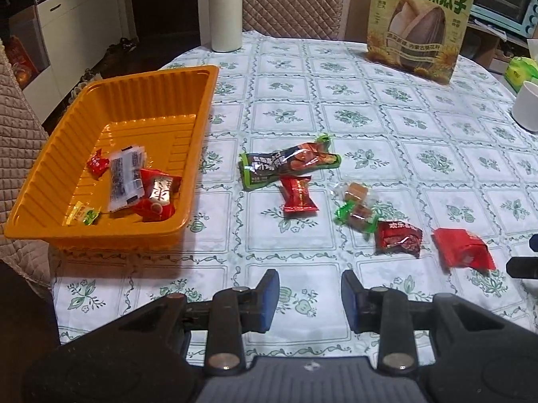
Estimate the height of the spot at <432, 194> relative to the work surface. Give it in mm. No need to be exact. 0
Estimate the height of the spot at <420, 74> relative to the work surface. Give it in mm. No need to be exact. 0
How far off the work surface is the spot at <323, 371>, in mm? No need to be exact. 171
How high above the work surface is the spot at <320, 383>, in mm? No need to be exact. 173
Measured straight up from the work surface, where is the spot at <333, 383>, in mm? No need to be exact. 174
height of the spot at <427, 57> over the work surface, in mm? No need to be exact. 49
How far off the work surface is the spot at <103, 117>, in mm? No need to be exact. 20
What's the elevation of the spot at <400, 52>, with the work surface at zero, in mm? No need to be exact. 41
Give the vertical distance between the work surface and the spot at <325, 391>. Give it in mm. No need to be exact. 175
